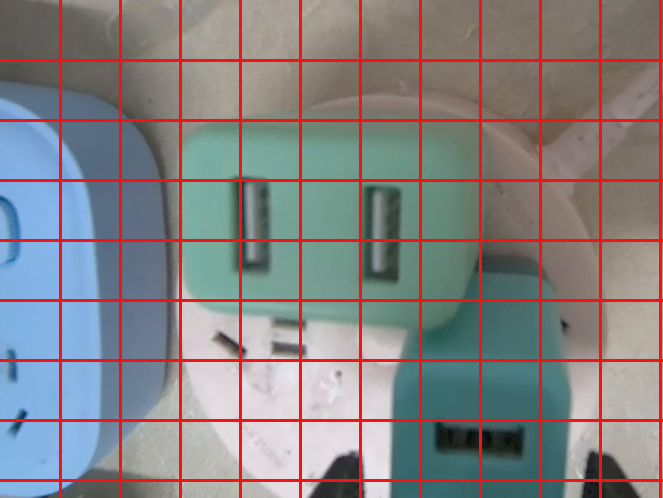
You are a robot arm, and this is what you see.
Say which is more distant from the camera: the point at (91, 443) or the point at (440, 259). The point at (91, 443)
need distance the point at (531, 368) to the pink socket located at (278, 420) Around 8.2 cm
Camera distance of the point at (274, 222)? Around 7.8 cm
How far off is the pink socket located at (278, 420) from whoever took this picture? Around 14.2 cm
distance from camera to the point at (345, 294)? Around 7.7 cm
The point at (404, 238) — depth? Around 7.2 cm
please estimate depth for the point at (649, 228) Around 12.8 cm
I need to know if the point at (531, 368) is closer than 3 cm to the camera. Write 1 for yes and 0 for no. 0
